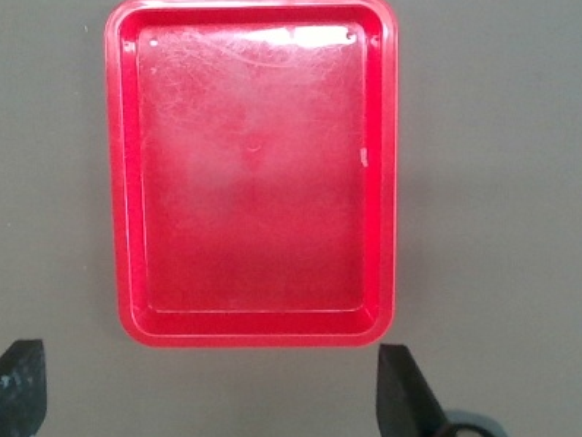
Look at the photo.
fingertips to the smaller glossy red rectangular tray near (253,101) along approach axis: 15 inches
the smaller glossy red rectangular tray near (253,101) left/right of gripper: right
